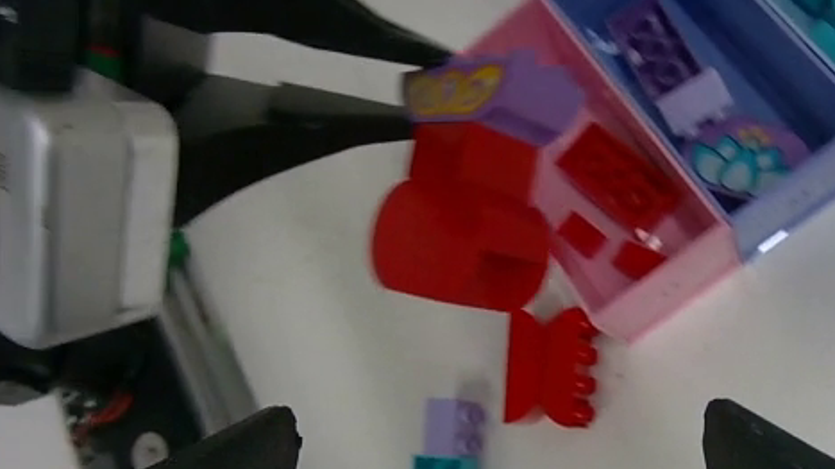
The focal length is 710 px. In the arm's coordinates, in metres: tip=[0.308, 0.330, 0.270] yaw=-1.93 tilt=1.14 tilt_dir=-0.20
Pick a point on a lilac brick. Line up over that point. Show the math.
Lilac brick: pixel (455, 421)
Going straight down, the gripper lands at: (671, 465)
Gap right in the picture ~ -0.111 m
Gap up in the picture ~ 0.026 m
Picture right, in the arm's axes = (cos(yaw), sin(yaw)) = (cos(-1.93), sin(-1.93)) = (-0.352, -0.936)
Picture up, in the arm's axes = (-sin(yaw), cos(yaw)) = (0.936, -0.352)
Move = gap right * picture right + gap up * picture up = -0.111 * (-0.352, -0.936) + 0.026 * (0.936, -0.352) = (0.063, 0.095) m
New position = tip + move = (0.308, 0.330) + (0.063, 0.095) = (0.371, 0.425) m
Length of the move = sqrt(0.063**2 + 0.095**2) = 0.114 m
Already lined up (within 0.02 m)? 0.114 >= 0.02, so no
